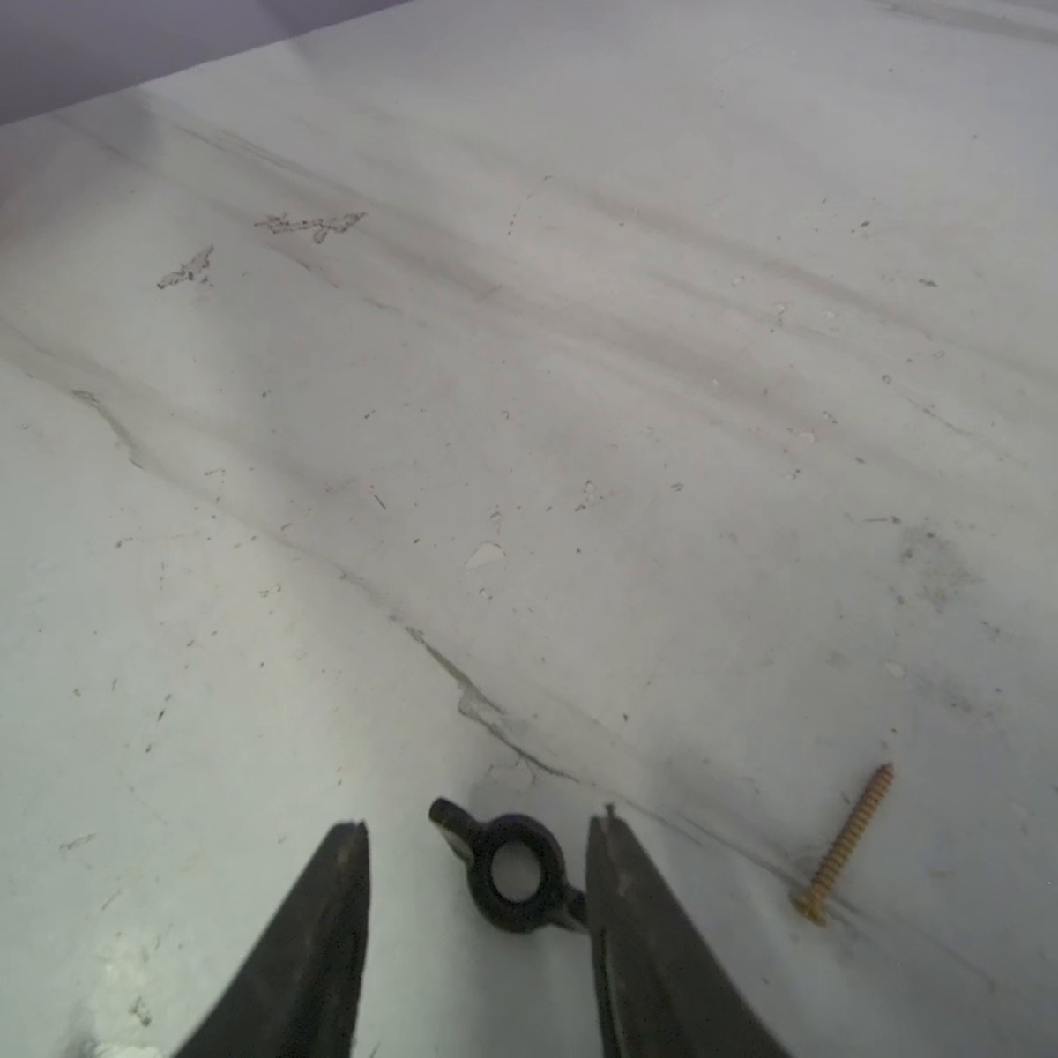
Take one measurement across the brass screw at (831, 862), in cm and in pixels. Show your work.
Physical span ~ 3.6 cm
Endpoints: (805, 917), (877, 767)
Span in pixels = sqrt((877 - 805)**2 + (917 - 767)**2) = 166 px
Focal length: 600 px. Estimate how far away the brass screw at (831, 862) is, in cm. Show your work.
Distance from the camera = focal length * physical span / span in pixels = 600 * 3.6 / 166 = 13.0 cm
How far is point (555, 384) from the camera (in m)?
0.203
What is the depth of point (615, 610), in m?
0.161
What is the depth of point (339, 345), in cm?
21.9
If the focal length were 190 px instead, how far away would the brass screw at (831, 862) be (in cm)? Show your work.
Distance from the camera = focal length * physical span / span in pixels = 190 * 3.6 / 166 = 4.1 cm
